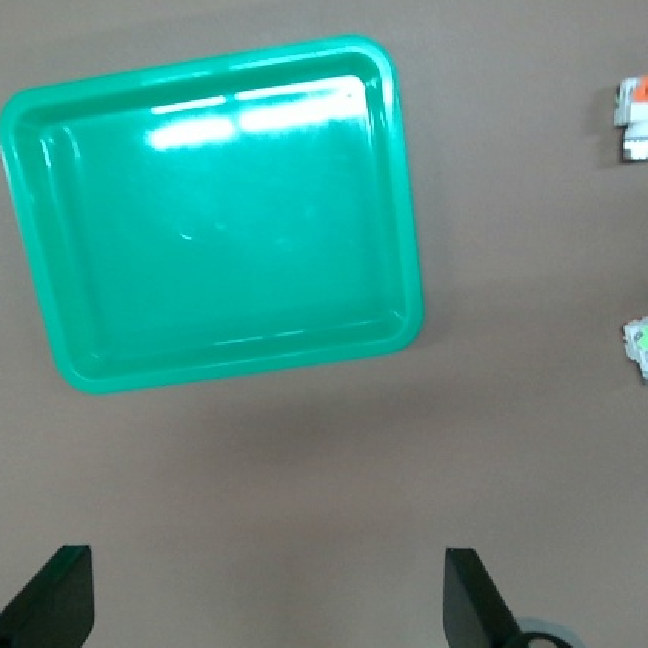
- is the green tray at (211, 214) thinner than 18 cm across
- no
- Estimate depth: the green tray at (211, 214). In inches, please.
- 20.9 in
